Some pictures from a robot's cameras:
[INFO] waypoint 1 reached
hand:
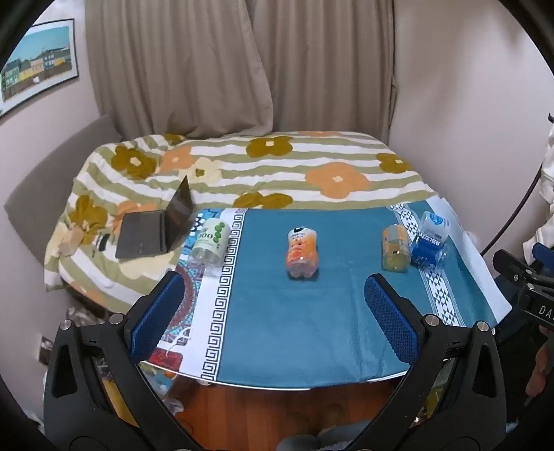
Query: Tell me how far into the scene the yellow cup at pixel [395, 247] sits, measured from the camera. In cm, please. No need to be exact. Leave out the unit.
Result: 36
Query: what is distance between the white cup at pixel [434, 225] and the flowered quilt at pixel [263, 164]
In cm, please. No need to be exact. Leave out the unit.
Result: 84
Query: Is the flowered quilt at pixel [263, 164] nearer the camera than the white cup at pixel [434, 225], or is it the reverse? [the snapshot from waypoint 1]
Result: white cup
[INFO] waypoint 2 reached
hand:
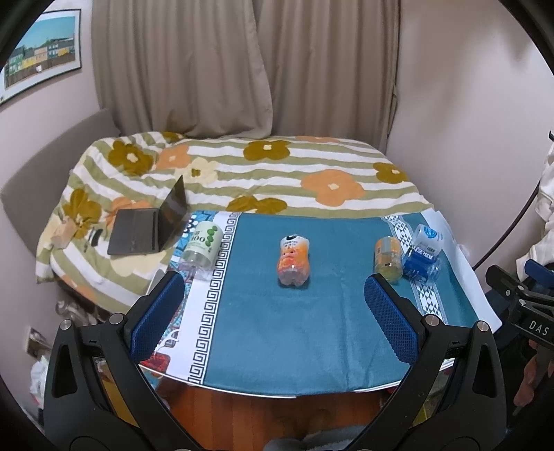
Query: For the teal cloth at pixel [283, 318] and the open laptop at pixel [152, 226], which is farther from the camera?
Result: open laptop
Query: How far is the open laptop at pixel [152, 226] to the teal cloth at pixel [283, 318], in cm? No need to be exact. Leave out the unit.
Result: 68
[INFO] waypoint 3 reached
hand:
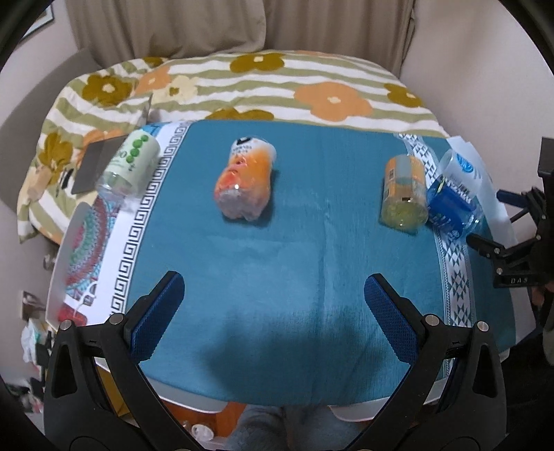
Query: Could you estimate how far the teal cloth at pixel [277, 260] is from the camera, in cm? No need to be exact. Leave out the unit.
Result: 23
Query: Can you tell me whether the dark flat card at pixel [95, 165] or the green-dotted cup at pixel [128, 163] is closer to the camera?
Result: green-dotted cup
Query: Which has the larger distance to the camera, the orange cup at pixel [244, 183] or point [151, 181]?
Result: point [151, 181]
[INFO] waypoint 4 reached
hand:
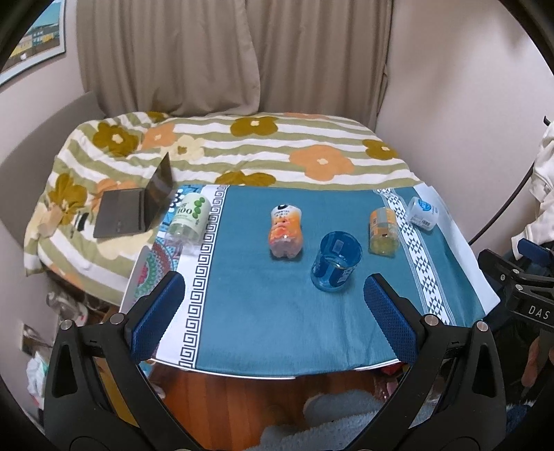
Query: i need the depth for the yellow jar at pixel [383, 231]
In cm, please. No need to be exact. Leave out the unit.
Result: 36
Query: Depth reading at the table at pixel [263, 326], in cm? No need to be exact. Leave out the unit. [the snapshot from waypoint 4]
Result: 29
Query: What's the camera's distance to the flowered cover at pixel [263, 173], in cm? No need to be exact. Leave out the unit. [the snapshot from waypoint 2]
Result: 102
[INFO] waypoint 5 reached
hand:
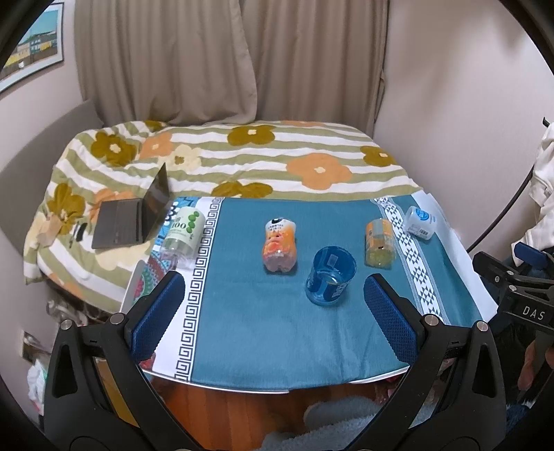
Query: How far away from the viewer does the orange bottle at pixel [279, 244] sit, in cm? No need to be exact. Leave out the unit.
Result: 34
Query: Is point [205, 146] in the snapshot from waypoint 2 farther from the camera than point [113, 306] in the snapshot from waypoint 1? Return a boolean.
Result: true
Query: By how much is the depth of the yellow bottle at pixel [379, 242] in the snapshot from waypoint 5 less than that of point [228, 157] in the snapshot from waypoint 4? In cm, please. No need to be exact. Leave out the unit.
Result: 59
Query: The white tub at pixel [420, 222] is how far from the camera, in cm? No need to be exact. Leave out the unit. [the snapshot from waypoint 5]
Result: 40
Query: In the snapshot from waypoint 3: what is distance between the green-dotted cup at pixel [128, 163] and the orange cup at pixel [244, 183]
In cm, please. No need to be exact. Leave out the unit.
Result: 17
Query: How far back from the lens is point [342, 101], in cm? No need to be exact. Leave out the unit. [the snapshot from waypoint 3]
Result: 69
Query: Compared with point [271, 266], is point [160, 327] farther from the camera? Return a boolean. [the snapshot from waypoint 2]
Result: false
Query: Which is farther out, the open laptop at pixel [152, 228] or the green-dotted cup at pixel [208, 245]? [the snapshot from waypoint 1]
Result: open laptop
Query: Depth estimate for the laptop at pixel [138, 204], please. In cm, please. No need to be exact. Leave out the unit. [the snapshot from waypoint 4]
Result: 73
